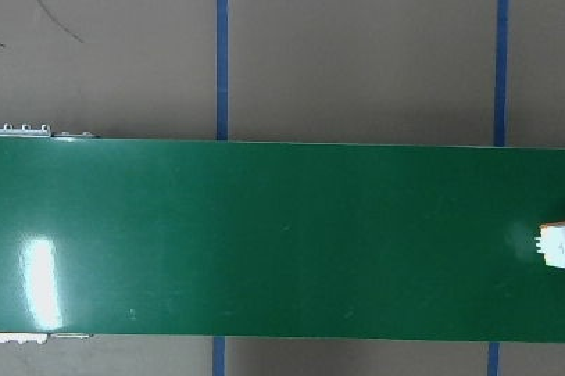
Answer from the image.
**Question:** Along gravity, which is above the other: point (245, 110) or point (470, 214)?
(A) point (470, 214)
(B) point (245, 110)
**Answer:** A

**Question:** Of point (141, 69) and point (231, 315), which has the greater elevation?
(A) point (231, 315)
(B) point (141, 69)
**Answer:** A

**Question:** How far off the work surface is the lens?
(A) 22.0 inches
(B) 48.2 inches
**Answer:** A

